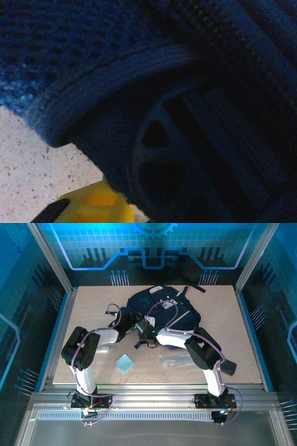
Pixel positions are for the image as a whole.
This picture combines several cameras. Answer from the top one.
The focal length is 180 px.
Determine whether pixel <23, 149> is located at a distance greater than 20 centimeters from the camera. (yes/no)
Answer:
No.
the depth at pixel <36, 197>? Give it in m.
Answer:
0.142 meters, roughly.
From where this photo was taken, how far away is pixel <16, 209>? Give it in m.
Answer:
Somewhere near 0.144 meters.
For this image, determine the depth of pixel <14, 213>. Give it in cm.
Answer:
Roughly 14.4 centimeters from the viewpoint.
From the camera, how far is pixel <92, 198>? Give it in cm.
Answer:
I'd say 7.1 centimeters.
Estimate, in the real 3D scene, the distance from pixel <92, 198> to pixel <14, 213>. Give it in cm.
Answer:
I'd say 12.1 centimeters.
